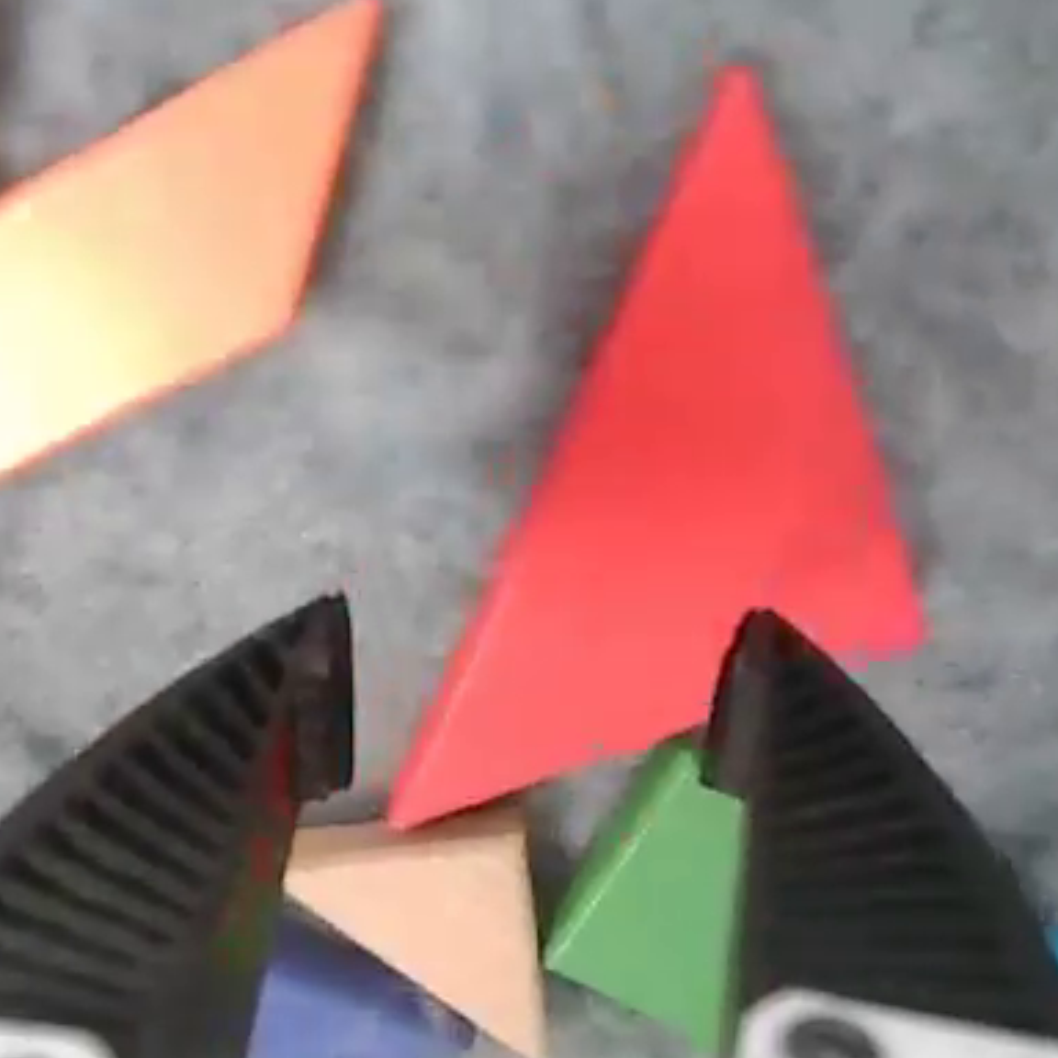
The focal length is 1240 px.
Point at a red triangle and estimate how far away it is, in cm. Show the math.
Position in the image: (687, 497)
Edge pixels: (558, 441), (919, 606)
Apparent size = sqrt((919 - 558)**2 + (606 - 441)**2) = 397 px
Actual size ~ 4.7 cm
Distance = focal length * actual size / apparent size = 1240 * 4.7 / 397 = 14.7 cm
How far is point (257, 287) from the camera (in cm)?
13.1
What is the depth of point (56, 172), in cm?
12.9
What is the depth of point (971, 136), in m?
0.134
